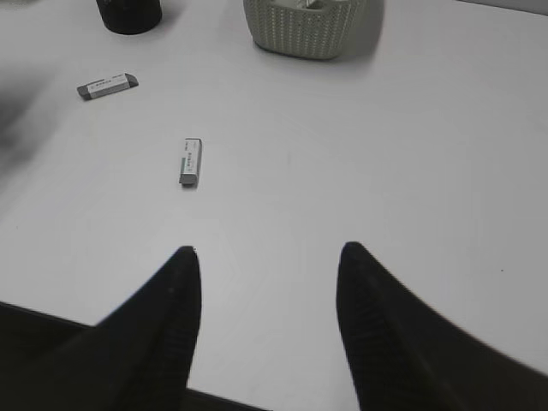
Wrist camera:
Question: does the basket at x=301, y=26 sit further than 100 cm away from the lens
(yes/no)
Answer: No.

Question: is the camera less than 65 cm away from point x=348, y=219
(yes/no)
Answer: Yes.

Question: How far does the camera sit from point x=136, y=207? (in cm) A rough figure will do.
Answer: 39 cm.

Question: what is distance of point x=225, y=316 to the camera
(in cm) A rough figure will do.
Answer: 34 cm.

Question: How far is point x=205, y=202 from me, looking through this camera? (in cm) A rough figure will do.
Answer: 40 cm.

